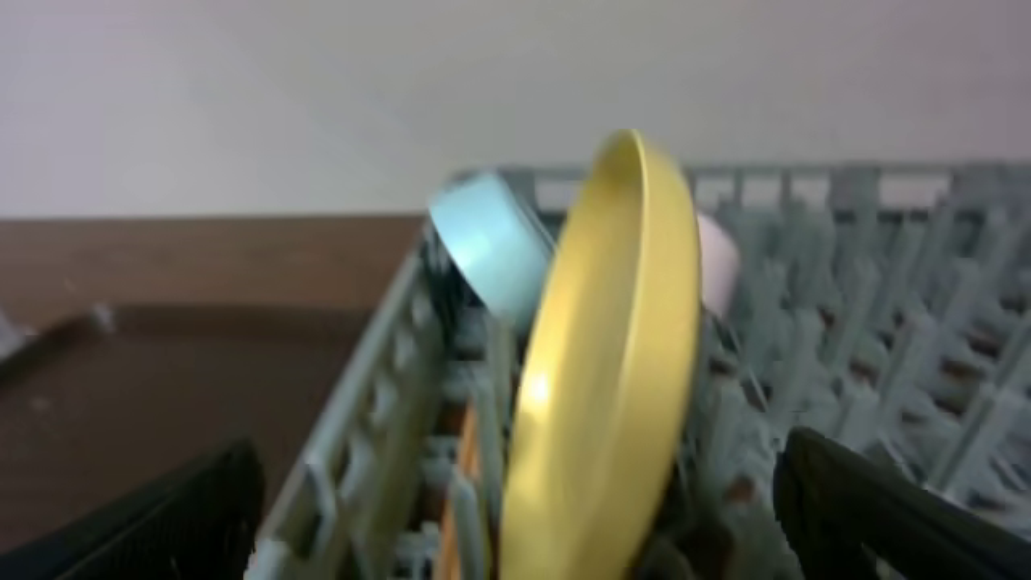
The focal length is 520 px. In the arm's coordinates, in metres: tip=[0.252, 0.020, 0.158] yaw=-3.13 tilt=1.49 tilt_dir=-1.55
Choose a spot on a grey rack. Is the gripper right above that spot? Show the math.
Grey rack: at (880, 323)
Spot straight below the gripper: below the picture
Error right in the picture: about 0.254 m
Error up in the picture: about 0.248 m
Picture right, in the arm's axes = (cos(yaw), sin(yaw)) = (cos(-3.13), sin(-3.13)) = (-1.000, -0.012)
Picture up, in the arm's axes = (-sin(yaw), cos(yaw)) = (0.012, -1.000)
Move = error right * picture right + error up * picture up = 0.254 * (-1.000, -0.012) + 0.248 * (0.012, -1.000) = (-0.251, -0.251) m
New position = tip + move = (0.252, 0.020) + (-0.251, -0.251) = (0.001, -0.231) m
Distance to move = sqrt((-0.251)^2 + (-0.251)^2) = 0.355 m
Lined up (within 0.02 m)? 0.355 >= 0.02, so no
